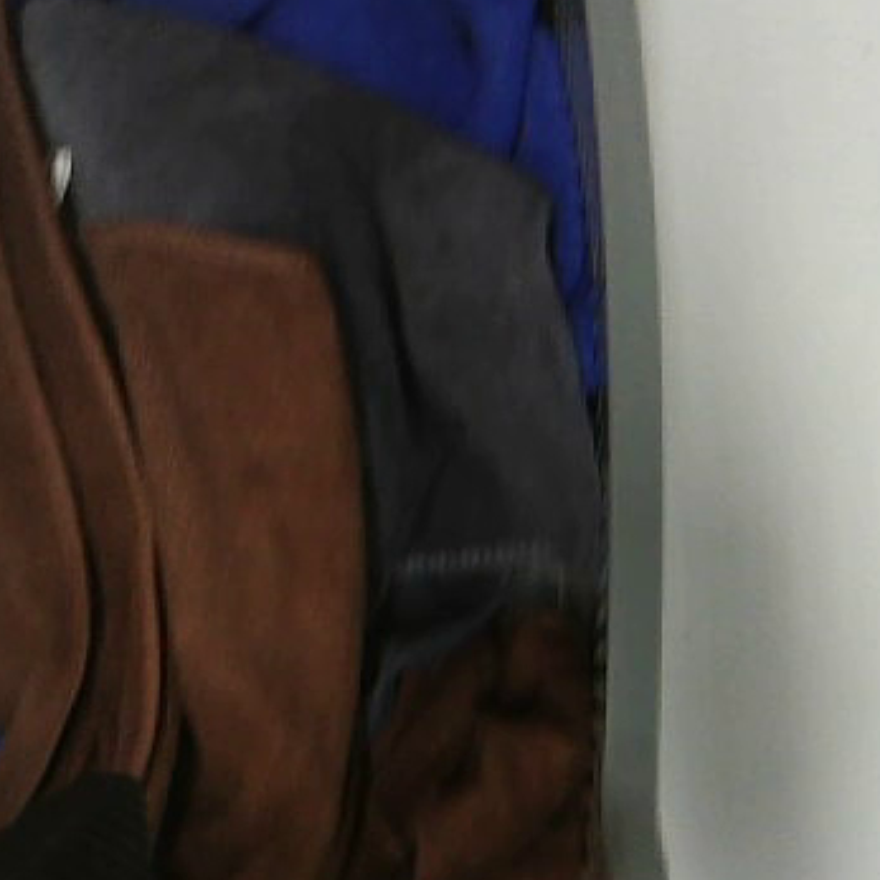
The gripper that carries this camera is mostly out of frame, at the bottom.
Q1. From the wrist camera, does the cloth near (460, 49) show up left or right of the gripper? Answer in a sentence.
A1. The lateral correction needed for the cloth near (460, 49) is to the left.

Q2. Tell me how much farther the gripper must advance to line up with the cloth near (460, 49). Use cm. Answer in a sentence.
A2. The along-axis distance from the fingertips to the cloth near (460, 49) works out to 30.2 centimeters.

